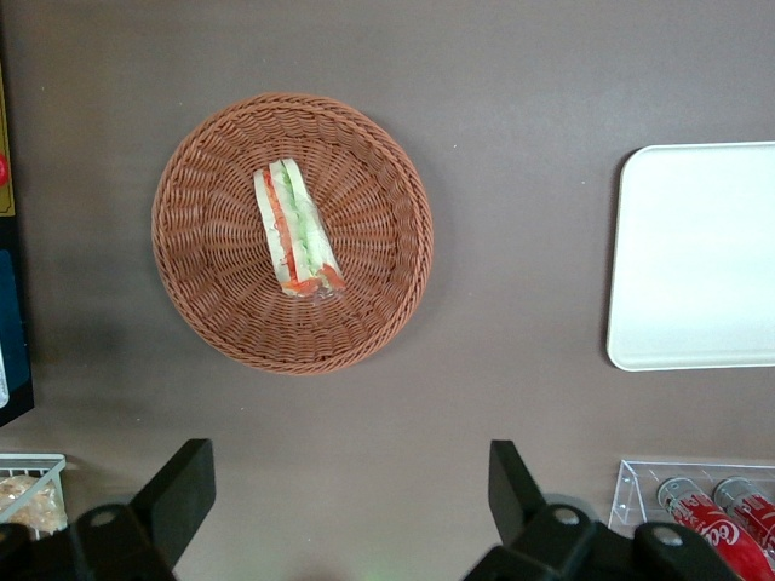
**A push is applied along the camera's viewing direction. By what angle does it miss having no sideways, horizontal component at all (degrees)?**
13°

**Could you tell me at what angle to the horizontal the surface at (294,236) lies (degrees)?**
42°

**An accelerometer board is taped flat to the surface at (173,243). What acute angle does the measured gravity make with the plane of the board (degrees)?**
29°

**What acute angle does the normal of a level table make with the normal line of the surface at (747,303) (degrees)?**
0°

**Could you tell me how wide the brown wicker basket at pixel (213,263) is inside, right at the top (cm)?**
27 centimeters

